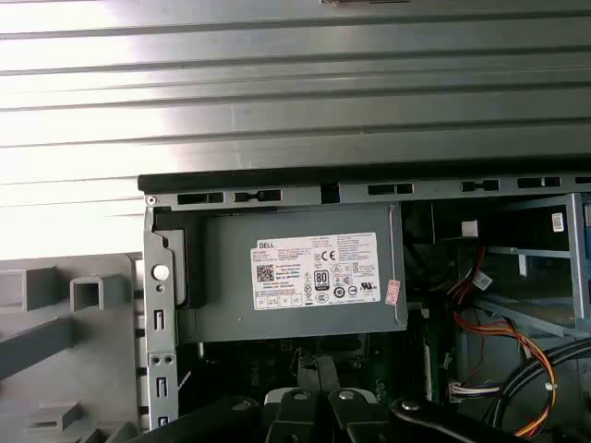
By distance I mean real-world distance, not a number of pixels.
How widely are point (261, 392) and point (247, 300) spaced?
0.177m

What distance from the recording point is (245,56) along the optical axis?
1.270 feet

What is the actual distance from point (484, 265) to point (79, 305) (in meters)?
0.398

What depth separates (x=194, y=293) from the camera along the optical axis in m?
0.212

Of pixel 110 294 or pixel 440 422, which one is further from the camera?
pixel 110 294

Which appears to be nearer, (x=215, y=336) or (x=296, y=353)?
(x=215, y=336)

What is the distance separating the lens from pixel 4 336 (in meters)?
0.366

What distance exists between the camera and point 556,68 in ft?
1.292

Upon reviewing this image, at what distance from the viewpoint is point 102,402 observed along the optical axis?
1.201 feet

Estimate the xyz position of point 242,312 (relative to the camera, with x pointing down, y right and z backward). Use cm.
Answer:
(5.2, -3.2, -22.1)

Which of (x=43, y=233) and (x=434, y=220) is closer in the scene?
(x=434, y=220)

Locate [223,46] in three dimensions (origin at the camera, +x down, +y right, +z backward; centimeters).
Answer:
(-19.1, -7.7, -38.7)

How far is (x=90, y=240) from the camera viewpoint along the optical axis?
1.238 ft

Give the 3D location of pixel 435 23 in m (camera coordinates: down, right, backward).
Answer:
(-0.221, 0.152, -0.393)

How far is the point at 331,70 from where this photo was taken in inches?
15.29

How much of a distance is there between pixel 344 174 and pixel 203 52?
0.264m

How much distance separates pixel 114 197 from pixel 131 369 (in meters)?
0.178

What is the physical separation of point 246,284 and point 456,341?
252mm

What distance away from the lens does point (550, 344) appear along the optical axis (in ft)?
1.051

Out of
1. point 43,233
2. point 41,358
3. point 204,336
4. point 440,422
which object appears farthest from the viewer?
point 43,233

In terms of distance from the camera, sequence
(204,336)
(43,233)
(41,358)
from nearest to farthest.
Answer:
(204,336) < (41,358) < (43,233)

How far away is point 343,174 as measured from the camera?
215 mm

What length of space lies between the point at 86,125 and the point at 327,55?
26.6 cm
